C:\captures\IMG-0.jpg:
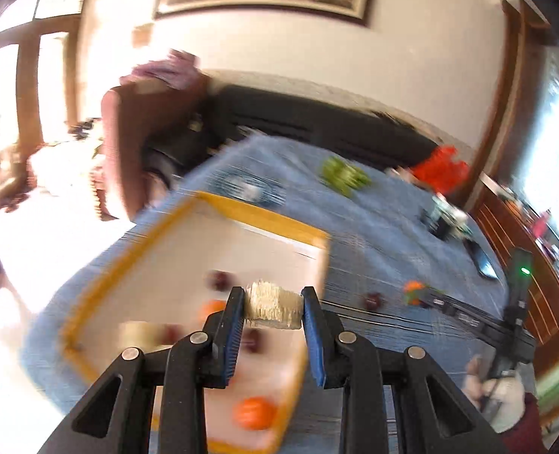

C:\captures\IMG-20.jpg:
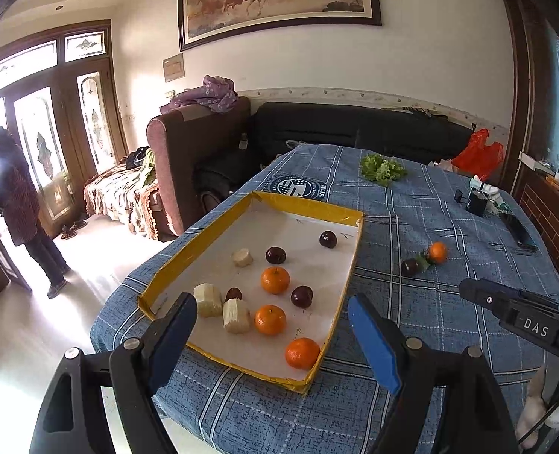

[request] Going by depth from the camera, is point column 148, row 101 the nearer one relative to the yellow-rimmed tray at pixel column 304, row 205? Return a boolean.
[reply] false
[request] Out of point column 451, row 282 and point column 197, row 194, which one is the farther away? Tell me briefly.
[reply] I think point column 197, row 194.
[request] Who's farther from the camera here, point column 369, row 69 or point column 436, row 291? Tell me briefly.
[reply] Point column 369, row 69 is more distant.
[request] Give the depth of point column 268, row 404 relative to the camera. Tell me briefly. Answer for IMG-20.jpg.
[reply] Maybe 17.0 centimetres.
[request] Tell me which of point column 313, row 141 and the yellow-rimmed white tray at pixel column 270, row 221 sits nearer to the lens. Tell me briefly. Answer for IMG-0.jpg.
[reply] The yellow-rimmed white tray at pixel column 270, row 221, it seems.
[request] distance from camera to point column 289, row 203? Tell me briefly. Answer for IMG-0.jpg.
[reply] Somewhere near 46.3 centimetres.
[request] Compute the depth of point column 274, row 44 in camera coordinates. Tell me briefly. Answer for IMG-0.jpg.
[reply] That's 136.6 centimetres.
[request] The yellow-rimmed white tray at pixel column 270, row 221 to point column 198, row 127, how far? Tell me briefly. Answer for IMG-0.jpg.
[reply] Straight line: 141.5 centimetres.
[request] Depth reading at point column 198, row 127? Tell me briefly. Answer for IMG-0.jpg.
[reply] That's 146.6 centimetres.
